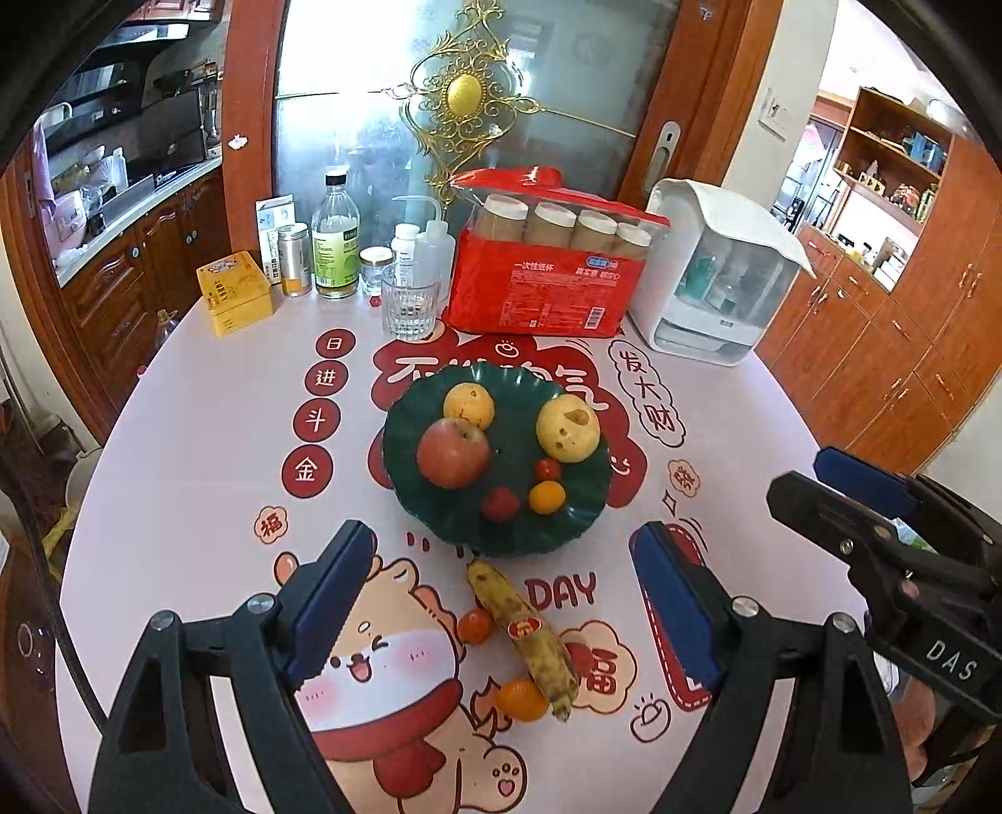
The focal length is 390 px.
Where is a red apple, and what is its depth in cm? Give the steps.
Location: (454, 450)
Edge pixels: (431, 481), (474, 425)
Size in the image = √((474 - 431)² + (481 - 425)²) = 71 px
Actual size ≈ 6.5 cm
Depth = focal length × actual size / size in the image = 390 × 6.5 / 71 = 35.7 cm
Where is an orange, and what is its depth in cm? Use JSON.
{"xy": [520, 699], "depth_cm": 22.7}
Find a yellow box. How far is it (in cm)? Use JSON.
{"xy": [235, 287], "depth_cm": 45.2}
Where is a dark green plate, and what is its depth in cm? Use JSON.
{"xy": [450, 513], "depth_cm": 34.5}
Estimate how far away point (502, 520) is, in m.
0.341
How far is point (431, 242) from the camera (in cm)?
50.4
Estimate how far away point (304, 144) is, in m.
0.435
